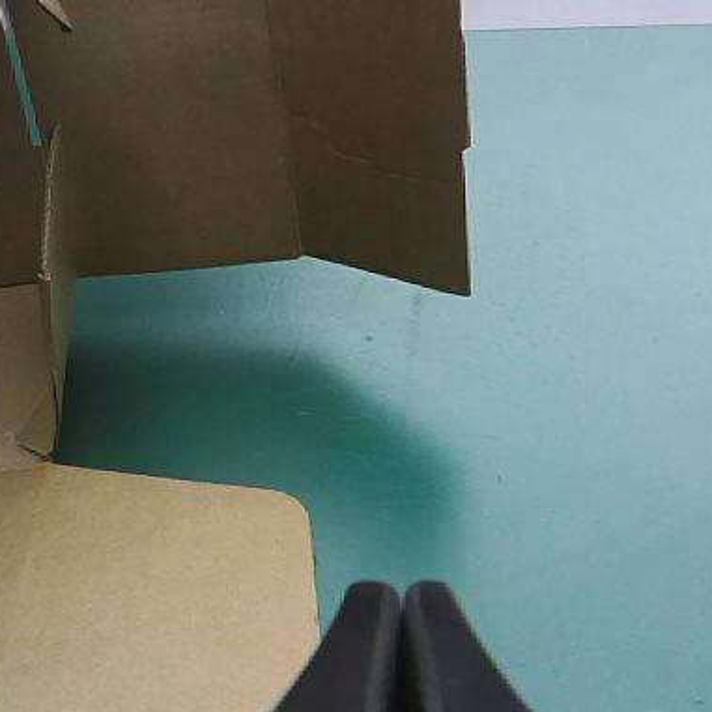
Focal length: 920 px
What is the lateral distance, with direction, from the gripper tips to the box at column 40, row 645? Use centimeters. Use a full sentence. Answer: Relative to the jaws, the side-to-side position of the box at column 40, row 645 is 11.2 cm left.
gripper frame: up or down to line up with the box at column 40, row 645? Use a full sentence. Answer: In the end effector's frame, pointing straight at the box at column 40, row 645 requires the gripper to move down.
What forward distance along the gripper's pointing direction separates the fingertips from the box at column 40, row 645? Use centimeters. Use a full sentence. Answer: In the pointing direction, the distance still to close between the jaws and the box at column 40, row 645 is 14.5 cm.
